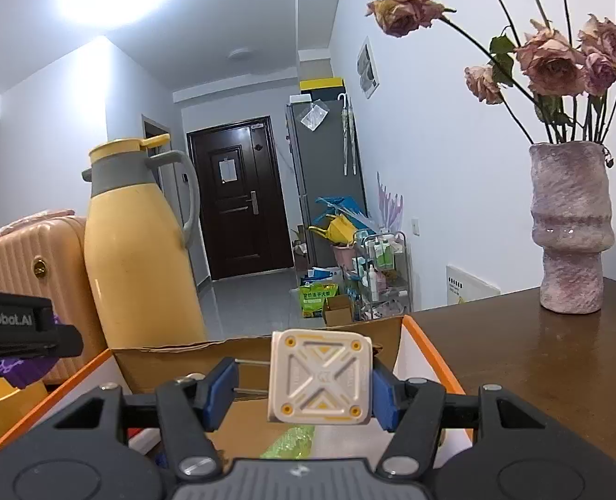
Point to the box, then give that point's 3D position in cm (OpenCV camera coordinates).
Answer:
(429, 351), at (9.2, 7.5, 24.1)

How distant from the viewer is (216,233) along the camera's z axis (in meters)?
4.690

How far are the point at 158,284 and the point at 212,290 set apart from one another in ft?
13.433

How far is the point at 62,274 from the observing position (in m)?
0.360

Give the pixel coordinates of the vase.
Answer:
(571, 227)

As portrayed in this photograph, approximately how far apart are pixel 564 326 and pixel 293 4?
3242 millimetres

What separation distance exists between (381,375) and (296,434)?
0.451 feet

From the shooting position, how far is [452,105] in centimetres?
112.6

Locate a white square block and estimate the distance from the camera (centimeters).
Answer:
(320,377), 12.0 centimeters

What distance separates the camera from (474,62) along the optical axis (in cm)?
89.1

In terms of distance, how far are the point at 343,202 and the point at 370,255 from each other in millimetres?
754

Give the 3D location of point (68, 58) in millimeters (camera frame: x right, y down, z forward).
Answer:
(-2132, -1819, 2209)

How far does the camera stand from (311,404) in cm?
11.5

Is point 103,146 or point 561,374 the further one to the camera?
point 103,146

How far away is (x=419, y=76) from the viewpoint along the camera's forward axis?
1.341 metres

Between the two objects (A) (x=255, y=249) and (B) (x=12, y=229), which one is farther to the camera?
(A) (x=255, y=249)

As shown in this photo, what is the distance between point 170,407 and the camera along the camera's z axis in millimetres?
75

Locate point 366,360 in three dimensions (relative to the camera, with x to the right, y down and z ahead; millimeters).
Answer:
(22, 41, 124)

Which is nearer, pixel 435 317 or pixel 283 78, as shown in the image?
pixel 435 317

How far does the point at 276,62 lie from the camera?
390.5 cm
